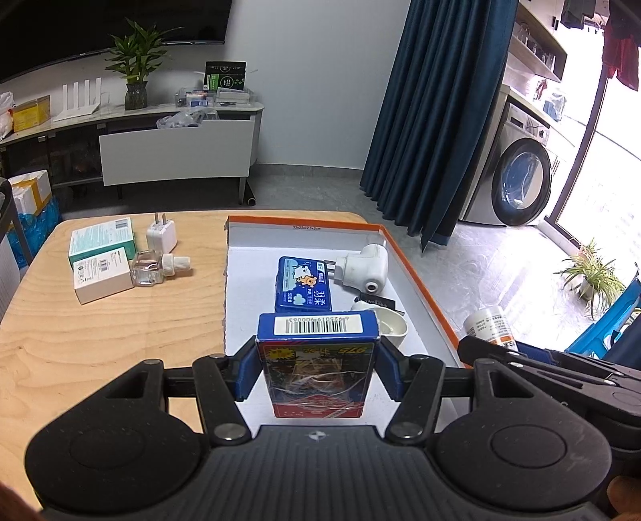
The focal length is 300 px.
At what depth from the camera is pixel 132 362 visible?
9.46 inches

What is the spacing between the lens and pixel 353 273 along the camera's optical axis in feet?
1.172

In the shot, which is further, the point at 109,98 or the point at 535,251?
the point at 535,251

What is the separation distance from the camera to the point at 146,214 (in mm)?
444

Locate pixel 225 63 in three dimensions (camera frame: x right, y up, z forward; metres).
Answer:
(-0.432, 0.967, 1.075)

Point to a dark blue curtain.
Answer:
(433, 120)

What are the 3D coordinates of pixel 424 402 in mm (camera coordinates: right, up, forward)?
(28, -35, 72)

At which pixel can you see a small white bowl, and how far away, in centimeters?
(391, 324), 28.1 centimeters

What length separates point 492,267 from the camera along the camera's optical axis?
1.360m

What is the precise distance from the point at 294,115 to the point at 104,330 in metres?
1.515

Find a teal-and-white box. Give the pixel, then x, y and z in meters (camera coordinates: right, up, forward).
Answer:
[101,241], at (-0.292, 0.043, 0.321)

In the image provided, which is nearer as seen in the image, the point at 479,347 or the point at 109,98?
the point at 479,347

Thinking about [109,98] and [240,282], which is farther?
[109,98]

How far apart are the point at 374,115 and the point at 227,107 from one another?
920 millimetres

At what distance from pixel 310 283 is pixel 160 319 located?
173 millimetres

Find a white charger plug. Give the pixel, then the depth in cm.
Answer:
(161, 235), 34.4 cm

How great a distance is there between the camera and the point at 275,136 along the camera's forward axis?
1.515 m

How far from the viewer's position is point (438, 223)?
3.799ft

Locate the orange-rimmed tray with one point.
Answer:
(417, 273)

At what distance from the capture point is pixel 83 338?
241 mm

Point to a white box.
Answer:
[103, 279]

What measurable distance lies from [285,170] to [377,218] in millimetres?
622

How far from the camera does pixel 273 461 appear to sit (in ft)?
0.166
